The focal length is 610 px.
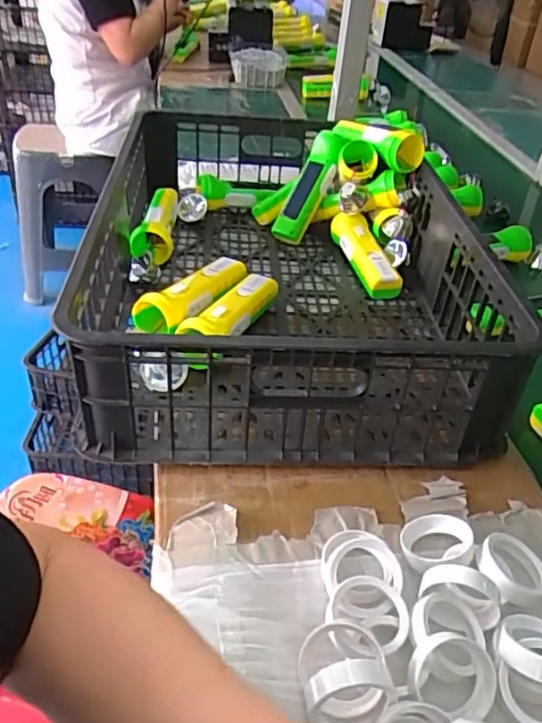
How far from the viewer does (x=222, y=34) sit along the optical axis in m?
1.13

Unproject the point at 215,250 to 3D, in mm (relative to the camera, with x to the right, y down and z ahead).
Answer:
(-71, -142, 789)

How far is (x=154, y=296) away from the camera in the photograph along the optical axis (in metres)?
0.61

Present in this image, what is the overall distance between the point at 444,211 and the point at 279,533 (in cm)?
42.9

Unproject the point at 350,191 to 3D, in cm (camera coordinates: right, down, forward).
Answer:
(9.7, -20.7, 74.7)

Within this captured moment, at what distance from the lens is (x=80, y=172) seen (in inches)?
56.53

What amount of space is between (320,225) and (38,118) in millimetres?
944

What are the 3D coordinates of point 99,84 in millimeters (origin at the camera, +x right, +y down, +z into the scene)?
(-346, -559, 1240)

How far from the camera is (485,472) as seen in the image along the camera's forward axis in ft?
1.74

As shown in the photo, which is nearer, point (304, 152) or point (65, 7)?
point (304, 152)

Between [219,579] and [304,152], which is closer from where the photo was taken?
[219,579]

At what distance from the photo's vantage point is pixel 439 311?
682 millimetres

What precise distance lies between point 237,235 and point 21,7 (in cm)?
76.7

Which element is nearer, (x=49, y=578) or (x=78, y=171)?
(x=49, y=578)

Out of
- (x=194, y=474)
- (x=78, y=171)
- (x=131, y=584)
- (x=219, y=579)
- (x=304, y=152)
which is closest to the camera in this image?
(x=131, y=584)

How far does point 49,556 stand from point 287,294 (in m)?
0.46

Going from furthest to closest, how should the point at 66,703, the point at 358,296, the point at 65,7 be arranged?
the point at 65,7 → the point at 358,296 → the point at 66,703

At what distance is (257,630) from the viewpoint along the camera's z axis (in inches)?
16.13

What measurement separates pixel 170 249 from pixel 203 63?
0.67 meters

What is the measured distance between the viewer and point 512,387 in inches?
19.28

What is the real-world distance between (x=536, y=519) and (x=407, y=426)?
13.3 centimetres

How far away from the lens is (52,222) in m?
1.79

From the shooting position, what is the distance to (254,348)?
44.7cm
